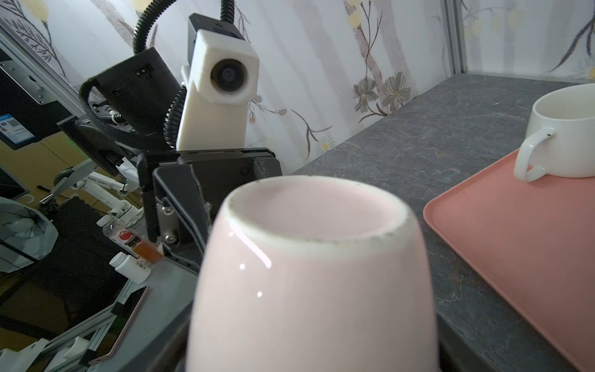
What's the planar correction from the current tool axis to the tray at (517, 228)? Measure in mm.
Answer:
283 mm to the right, 92 mm down
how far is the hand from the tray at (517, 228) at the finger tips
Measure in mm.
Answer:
about 336 mm
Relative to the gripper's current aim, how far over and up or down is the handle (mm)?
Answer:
312 mm to the right, 16 mm up
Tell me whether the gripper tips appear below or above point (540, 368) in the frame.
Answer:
above
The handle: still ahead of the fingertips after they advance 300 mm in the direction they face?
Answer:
no
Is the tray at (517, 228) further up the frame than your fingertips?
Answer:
yes
